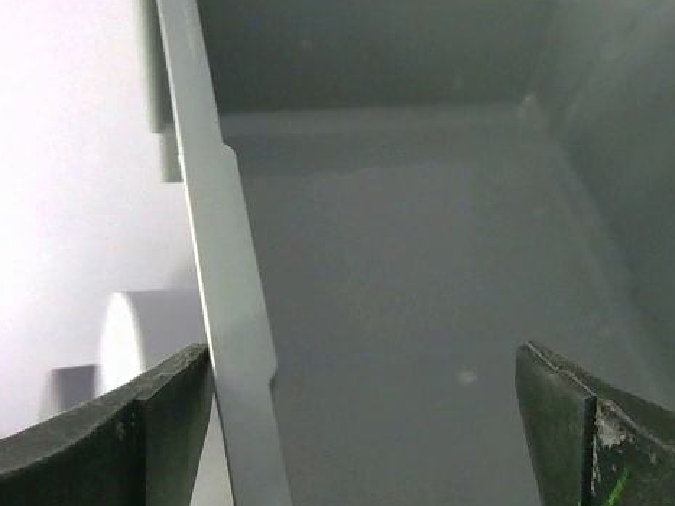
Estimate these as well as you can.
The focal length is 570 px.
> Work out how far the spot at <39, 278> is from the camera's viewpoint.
0.721 m.
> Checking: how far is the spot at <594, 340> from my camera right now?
0.271 m.
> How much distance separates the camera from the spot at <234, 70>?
0.275 m.
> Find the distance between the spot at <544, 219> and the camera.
0.303 m.
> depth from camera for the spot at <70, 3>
0.468 m.
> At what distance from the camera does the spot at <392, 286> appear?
0.261 m.
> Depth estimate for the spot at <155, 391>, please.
0.108 m.
